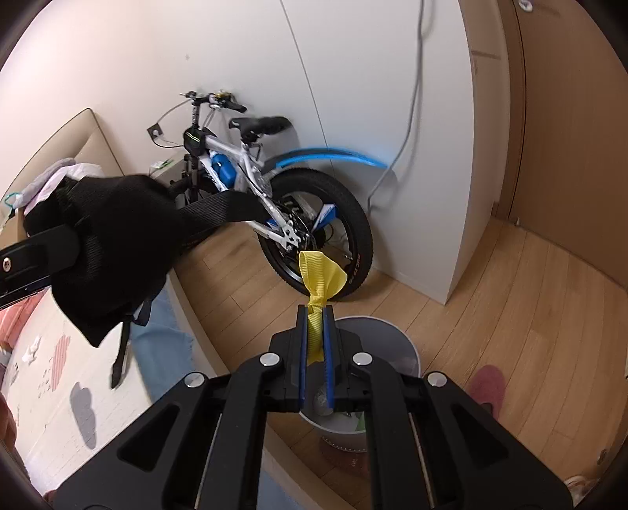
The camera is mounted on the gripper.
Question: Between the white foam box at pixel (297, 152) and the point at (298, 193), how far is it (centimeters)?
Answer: There isn't a white foam box in this view.

Question: Is the distance from the camera to the point at (448, 338) greater than the distance to the point at (200, 173)?
Answer: no

Question: is there a yellow ribbon here
Answer: yes

Question: Tell me which of the point at (484, 220) and the point at (207, 257) sits nearer to the lens.
Answer: the point at (484, 220)

